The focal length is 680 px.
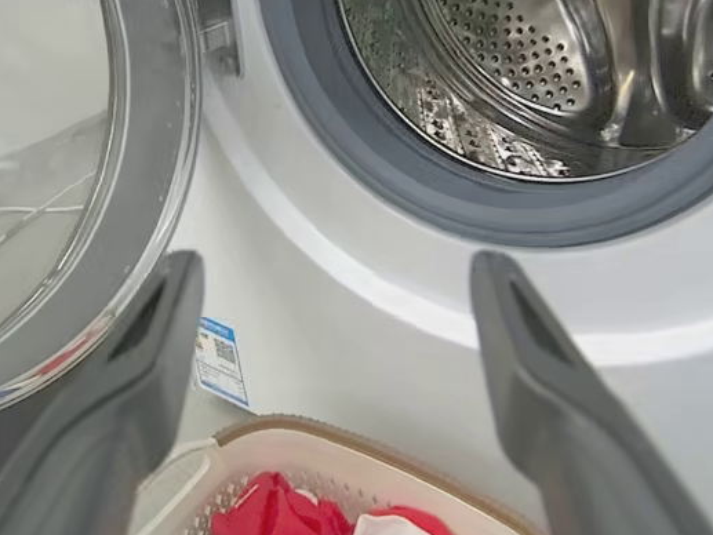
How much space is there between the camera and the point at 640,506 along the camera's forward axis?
0.07 metres

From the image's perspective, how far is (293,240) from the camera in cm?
55.3

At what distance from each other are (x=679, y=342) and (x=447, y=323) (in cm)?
15.9

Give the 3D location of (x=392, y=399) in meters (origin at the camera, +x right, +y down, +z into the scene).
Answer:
(0.029, 0.111, 0.586)

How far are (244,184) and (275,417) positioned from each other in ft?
0.63

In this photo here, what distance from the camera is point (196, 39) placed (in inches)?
18.98

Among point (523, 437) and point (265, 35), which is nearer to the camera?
point (523, 437)

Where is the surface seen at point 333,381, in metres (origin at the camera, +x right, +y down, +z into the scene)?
(-0.023, 0.102, 0.620)

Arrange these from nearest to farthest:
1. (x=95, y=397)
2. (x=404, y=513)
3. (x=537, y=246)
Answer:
(x=95, y=397) < (x=537, y=246) < (x=404, y=513)

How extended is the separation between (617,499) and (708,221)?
367 millimetres

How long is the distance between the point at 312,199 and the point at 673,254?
0.26 meters

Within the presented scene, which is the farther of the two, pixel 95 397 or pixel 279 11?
pixel 279 11

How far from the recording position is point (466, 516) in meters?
0.51

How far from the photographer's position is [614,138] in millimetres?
768

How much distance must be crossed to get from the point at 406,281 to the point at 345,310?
0.06 metres

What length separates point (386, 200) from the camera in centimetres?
50.6

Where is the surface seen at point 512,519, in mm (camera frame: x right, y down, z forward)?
(107, 174, 483)

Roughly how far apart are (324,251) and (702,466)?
0.30 metres

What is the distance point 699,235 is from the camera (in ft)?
1.30

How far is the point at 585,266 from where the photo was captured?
443 mm

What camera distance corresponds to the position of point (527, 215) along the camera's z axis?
1.479 ft

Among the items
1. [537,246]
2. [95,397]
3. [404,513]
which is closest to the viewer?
[95,397]

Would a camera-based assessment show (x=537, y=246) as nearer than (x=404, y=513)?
Yes
